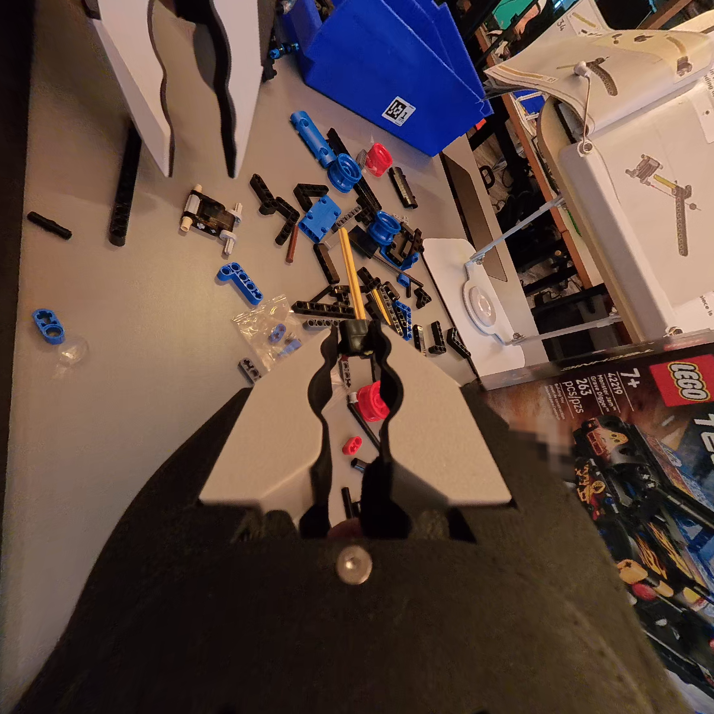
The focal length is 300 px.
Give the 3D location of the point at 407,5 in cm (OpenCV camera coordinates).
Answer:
(7.7, -53.5, 45.5)

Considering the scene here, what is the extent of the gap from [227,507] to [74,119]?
0.249 metres

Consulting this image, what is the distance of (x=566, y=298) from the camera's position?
50.14 inches

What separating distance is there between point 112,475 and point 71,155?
0.179 m

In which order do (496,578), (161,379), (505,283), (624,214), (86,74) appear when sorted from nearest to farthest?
(496,578) → (161,379) → (86,74) → (624,214) → (505,283)

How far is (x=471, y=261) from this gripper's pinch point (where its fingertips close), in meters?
0.357

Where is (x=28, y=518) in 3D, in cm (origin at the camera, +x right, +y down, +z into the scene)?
(-13.2, 6.4, 12.0)

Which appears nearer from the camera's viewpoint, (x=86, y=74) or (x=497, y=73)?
(x=86, y=74)

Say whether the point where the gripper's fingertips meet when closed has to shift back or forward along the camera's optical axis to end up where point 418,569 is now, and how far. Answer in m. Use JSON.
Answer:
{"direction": "back", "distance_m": 0.104}

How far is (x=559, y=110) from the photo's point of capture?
0.295 metres

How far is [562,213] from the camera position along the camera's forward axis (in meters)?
1.542

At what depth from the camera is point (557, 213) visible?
150.0 centimetres

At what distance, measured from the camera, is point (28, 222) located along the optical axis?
0.149 meters

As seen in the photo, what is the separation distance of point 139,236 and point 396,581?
0.219 meters

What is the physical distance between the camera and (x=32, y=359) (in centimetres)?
13.5

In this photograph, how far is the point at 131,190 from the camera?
0.179 meters

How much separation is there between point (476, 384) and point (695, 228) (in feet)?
0.802

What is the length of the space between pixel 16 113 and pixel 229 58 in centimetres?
10.9

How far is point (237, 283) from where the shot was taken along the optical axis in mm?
208

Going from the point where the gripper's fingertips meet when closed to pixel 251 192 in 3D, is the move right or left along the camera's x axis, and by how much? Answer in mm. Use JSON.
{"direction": "left", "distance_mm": 87}

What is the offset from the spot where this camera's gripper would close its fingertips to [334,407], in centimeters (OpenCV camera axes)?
(-1.7, 5.4, 7.6)

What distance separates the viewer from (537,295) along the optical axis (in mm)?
2253

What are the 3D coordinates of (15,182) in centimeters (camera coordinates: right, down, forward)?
(-16.2, -8.3, 14.2)

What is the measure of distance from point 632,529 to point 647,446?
68mm

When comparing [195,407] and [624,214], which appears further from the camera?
[624,214]

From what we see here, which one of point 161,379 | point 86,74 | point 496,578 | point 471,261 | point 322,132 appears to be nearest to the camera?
point 496,578

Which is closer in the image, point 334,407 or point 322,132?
point 334,407
